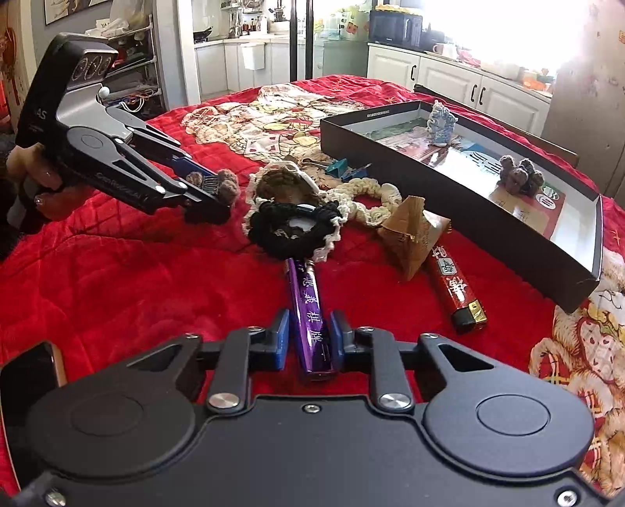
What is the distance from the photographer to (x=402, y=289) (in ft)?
0.611

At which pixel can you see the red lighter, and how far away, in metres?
[455,288], 0.175 metres

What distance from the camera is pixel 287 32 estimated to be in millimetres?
2593

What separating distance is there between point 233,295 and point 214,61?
151.99 inches

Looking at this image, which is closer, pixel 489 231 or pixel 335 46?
pixel 489 231

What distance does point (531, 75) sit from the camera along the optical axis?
1.110 meters

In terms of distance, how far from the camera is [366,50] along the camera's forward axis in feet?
6.174

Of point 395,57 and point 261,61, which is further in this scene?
point 261,61

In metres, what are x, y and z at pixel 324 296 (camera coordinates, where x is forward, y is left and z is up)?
(0.182, -0.008, -0.032)

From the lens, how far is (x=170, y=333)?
0.515ft

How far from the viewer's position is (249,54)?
2.430m

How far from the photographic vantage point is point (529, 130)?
1.172 m

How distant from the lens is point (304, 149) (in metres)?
0.337

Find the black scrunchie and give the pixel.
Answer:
(293,230)

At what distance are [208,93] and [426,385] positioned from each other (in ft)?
12.926

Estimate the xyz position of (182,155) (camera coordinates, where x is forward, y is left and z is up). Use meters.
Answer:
(0.241, 0.119, 0.084)

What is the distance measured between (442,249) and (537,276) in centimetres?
8.7

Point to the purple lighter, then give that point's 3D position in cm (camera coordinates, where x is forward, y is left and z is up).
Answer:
(308, 307), at (14.3, 0.1, -3.1)

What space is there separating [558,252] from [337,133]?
0.798ft

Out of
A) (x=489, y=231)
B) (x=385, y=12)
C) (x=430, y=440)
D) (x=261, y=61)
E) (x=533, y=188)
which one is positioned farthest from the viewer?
(x=261, y=61)
